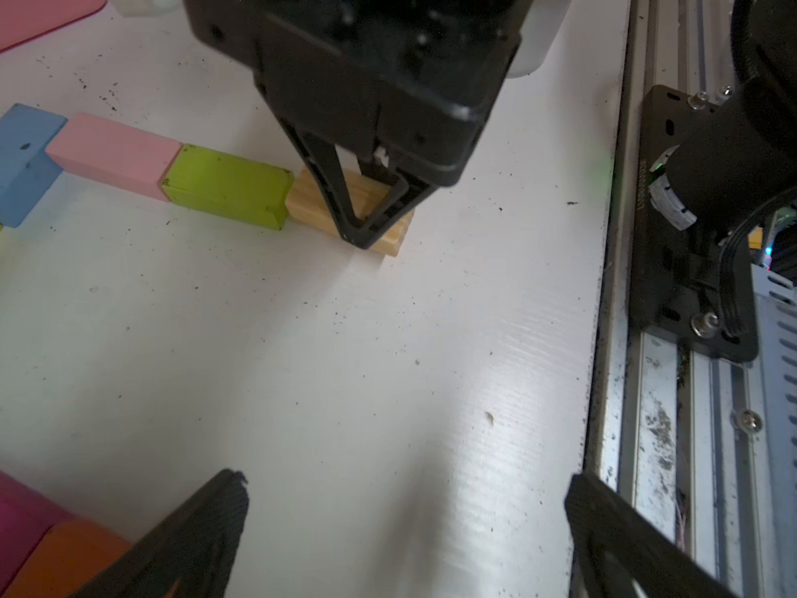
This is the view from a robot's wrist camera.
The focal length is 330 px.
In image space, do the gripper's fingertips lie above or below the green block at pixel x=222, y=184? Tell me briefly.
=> The gripper's fingertips appear below the green block at pixel x=222, y=184 in the camera image.
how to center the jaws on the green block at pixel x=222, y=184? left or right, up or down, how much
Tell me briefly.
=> Approximately 10 cm left and 6 cm up.
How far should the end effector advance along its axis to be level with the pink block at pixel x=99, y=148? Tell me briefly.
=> Something like 13 cm.
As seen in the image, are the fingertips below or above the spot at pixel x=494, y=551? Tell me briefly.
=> The fingertips appear above the spot at pixel x=494, y=551 in the image.
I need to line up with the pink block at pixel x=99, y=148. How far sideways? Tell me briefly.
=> Something like 16 cm left.
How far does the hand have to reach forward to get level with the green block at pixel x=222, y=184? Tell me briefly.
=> Around 12 cm forward.
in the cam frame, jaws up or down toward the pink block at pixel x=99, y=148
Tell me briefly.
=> Should be up.
